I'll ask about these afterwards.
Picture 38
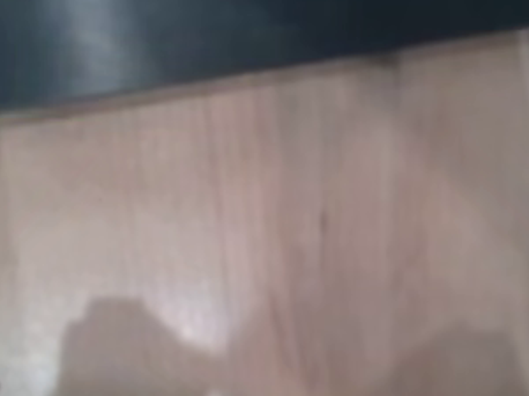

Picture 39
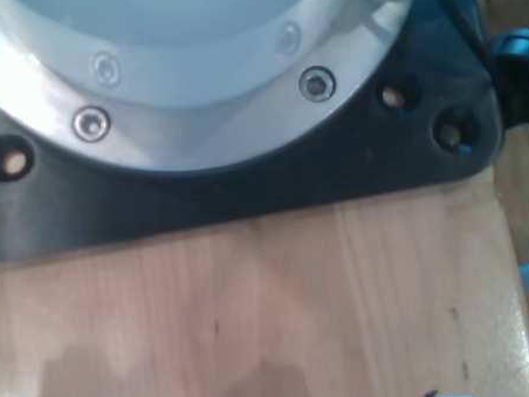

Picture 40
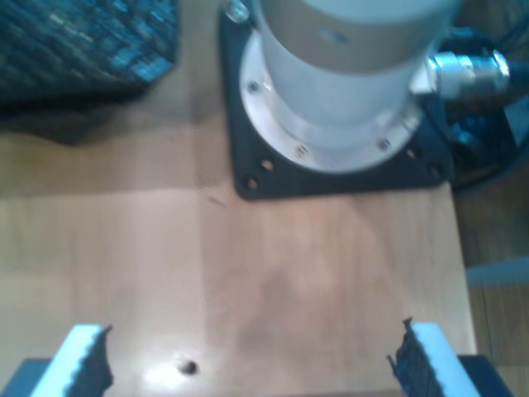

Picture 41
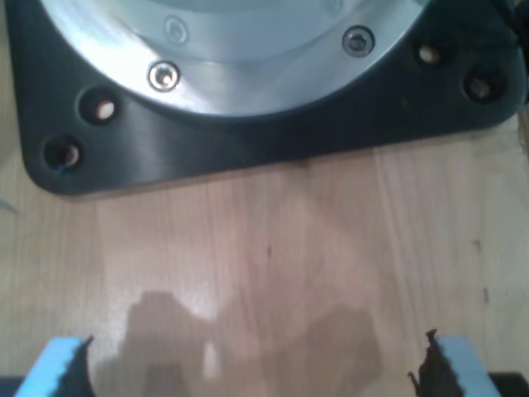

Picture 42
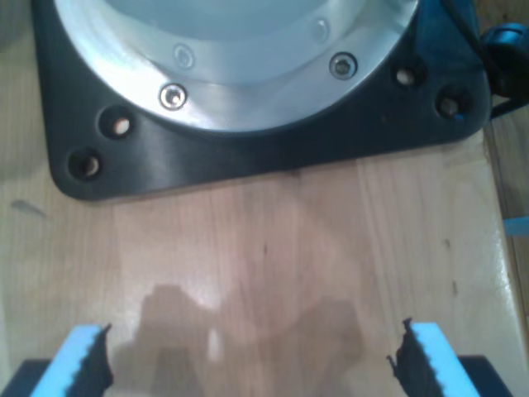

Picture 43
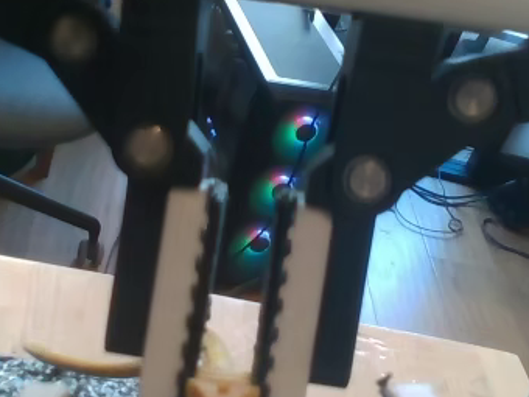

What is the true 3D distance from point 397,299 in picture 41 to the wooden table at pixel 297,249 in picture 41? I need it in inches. 1.3 inches.
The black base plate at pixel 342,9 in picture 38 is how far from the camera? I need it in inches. 6.0 inches.
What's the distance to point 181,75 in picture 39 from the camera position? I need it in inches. 4.7 inches.
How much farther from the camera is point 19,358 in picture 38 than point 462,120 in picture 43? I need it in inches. 1.9 inches.
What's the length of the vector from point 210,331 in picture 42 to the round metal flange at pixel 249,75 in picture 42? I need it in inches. 3.5 inches.
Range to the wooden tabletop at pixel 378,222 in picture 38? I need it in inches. 6.7 inches.
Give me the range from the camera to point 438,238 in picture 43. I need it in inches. 92.1 inches.
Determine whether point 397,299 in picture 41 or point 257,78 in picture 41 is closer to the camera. Point 257,78 in picture 41.
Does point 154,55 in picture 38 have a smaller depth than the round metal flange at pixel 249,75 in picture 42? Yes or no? No.
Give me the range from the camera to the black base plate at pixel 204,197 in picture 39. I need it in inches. 6.5 inches.
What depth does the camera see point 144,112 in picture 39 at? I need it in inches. 5.6 inches.
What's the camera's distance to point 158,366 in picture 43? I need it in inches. 5.2 inches.
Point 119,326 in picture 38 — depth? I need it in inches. 6.9 inches.
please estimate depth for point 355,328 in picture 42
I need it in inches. 6.6 inches.
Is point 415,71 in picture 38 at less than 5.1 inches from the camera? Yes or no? No.
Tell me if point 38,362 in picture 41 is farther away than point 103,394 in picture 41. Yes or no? No.
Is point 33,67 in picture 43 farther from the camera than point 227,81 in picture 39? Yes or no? Yes.
